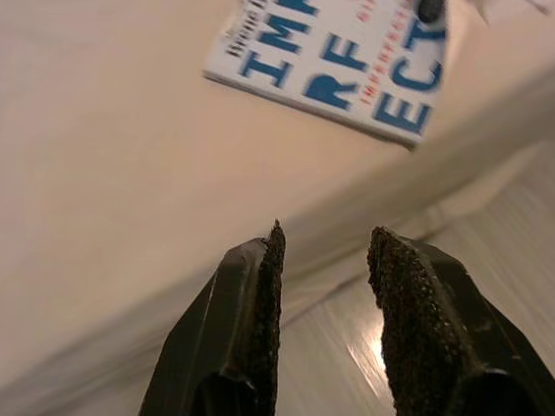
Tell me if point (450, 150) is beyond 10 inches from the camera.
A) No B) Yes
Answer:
B)
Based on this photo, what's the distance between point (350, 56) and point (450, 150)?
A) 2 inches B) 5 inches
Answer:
B)
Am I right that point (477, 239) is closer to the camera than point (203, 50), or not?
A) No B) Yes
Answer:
A)
